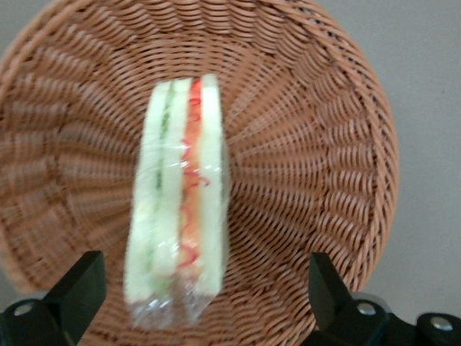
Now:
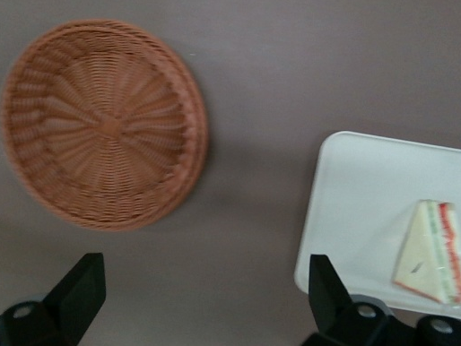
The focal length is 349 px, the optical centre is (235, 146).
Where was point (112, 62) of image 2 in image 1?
[229, 58]
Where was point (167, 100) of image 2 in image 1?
[304, 153]
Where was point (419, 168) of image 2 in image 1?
out of view
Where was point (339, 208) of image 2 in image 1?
out of view
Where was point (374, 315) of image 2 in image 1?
on the gripper
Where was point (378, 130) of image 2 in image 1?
out of view
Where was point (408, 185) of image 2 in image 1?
out of view
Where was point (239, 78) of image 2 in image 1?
[430, 149]
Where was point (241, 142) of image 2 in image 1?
[396, 253]
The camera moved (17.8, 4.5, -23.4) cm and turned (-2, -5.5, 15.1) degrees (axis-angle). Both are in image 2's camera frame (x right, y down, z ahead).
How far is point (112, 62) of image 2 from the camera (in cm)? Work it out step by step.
In image 1: (229, 58)
Lens distortion: small
Without the rotation = (229, 58) rotated by (2, 5.5, -15.1) degrees = (238, 45)
Disparity in x = 238 - 112 = 126 px
Pixels from centre = 238 - 235 = 3 px
Depth = (focal length × move right - pixels from centre × move ahead) / disparity = (349 × 17.8 - 3 × (-23.4)) / 126 = (6212.2 - (-70.2)) / 126 = 6282.4 / 126 = 49.9 cm
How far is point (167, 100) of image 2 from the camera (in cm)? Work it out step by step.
In image 1: (304, 153)
Lens distortion: small
Without the rotation = (304, 153) rotated by (2, 5.5, -15.1) degrees = (337, 118)
Disparity in x = 337 - 167 = 170 px
Pixels from centre = 337 - 235 = 102 px
Depth = (focal length × move right - pixels from centre × move ahead) / disparity = (349 × 17.8 - 102 × (-23.4)) / 170 = (6212.2 - (-2386.8)) / 170 = 8599 / 170 = 50.6 cm
